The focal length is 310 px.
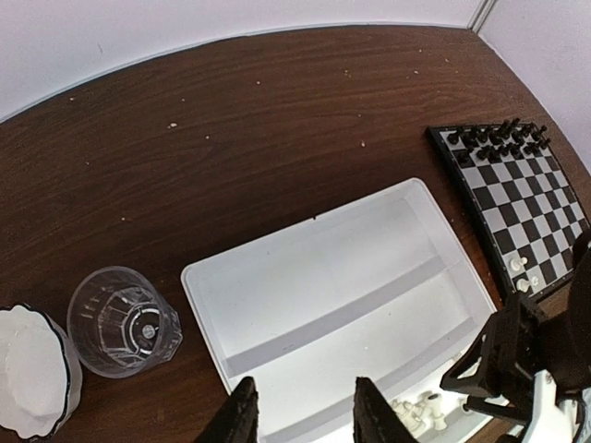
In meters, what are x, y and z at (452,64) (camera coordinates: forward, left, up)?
(0.516, -0.300, 0.335)

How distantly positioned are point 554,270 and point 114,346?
53.6 centimetres

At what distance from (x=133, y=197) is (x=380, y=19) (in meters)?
0.602

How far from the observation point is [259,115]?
391 mm

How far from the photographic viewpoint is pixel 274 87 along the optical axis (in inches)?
16.40

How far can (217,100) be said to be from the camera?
0.395 m

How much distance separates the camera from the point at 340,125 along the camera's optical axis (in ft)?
1.315

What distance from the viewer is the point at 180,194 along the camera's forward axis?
33.3 cm

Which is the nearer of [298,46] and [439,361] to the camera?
[439,361]

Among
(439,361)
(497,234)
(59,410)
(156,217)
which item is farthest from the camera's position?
(497,234)

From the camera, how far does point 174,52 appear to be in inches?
17.25

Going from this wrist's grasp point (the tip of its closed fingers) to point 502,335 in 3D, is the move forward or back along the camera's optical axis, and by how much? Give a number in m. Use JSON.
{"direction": "forward", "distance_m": 0.074}

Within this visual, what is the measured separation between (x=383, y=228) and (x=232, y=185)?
17.8 cm

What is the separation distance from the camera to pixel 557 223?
370 mm

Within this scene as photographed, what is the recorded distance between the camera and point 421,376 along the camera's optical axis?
0.281 m

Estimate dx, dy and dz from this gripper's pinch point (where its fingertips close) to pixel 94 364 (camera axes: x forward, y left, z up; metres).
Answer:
(0.087, 0.156, -0.046)

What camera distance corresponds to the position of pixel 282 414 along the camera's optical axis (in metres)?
0.254

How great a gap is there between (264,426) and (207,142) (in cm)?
32.5

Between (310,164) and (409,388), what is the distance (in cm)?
27.5

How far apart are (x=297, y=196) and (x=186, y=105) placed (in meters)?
0.209

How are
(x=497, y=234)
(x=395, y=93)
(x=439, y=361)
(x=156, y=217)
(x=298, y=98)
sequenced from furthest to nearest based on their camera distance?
1. (x=395, y=93)
2. (x=298, y=98)
3. (x=497, y=234)
4. (x=156, y=217)
5. (x=439, y=361)

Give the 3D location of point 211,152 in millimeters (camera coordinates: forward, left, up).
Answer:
(359, 113, 94)

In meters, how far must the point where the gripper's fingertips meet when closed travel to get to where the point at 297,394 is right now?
0.199

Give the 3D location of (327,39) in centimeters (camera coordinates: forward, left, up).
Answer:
(48.6, -4.2, 34.3)

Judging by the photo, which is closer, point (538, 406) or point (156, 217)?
point (538, 406)

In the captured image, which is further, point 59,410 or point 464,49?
point 464,49

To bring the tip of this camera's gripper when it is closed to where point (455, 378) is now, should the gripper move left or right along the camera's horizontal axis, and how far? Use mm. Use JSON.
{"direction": "right", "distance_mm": 118}
